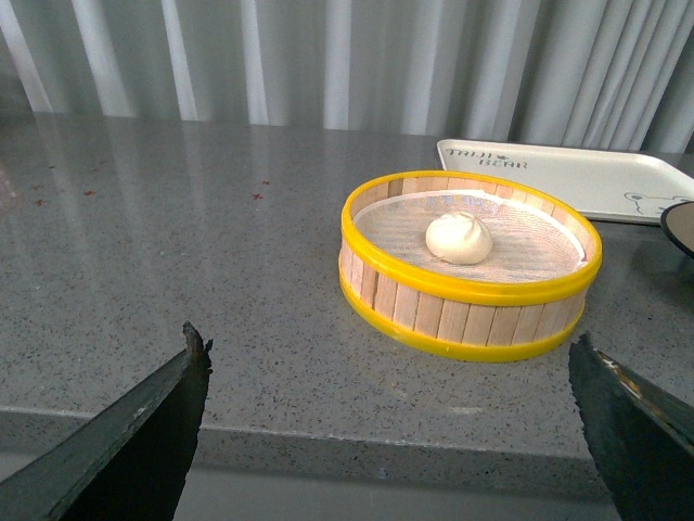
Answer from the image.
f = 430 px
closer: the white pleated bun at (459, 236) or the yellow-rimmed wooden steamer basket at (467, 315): yellow-rimmed wooden steamer basket
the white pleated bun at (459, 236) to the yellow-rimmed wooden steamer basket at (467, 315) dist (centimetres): 9.2
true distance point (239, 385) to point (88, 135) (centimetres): 68.2
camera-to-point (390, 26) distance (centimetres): 73.3
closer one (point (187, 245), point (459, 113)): point (187, 245)
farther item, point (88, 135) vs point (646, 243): point (88, 135)
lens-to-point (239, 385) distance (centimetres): 28.6
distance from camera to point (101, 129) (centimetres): 78.6
